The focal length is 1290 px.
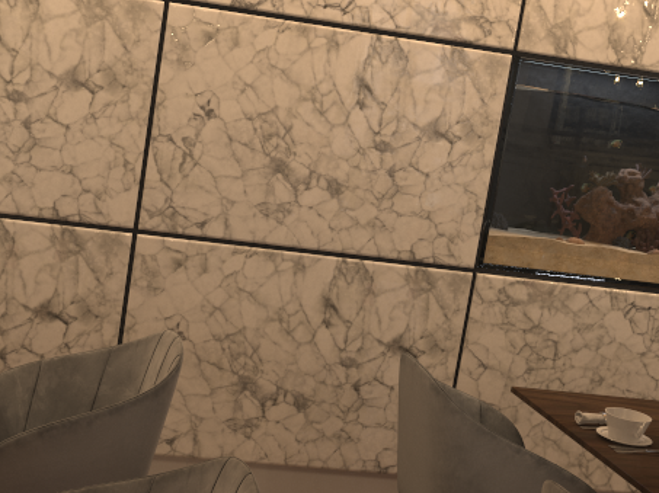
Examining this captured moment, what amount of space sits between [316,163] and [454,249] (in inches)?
23.9

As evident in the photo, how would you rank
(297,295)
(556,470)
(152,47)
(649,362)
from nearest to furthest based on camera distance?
(556,470) < (152,47) < (297,295) < (649,362)

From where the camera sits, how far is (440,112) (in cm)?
456

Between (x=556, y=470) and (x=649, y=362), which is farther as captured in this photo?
(x=649, y=362)

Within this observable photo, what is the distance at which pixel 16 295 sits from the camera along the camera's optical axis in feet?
14.1

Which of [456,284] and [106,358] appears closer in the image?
[106,358]

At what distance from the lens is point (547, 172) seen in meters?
4.72

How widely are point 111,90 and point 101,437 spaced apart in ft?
5.32

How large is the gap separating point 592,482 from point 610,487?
77 millimetres

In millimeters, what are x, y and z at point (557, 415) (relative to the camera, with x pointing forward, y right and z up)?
(3697, 642, -476)

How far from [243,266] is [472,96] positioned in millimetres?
1005

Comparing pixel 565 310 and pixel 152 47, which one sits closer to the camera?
pixel 152 47

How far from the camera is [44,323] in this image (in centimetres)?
435

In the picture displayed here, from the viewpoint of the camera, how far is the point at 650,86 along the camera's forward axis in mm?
4760

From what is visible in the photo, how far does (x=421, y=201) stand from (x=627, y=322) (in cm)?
95

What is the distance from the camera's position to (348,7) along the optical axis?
4405 mm

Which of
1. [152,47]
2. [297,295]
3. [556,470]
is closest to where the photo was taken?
[556,470]

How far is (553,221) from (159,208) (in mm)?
1451

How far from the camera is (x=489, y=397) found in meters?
4.82

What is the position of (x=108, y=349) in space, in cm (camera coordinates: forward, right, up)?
(343, -59, -28)

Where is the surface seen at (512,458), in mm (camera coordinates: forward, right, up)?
(3260, 455, -530)

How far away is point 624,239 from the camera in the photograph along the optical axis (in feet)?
15.9

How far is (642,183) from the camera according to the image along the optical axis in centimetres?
483
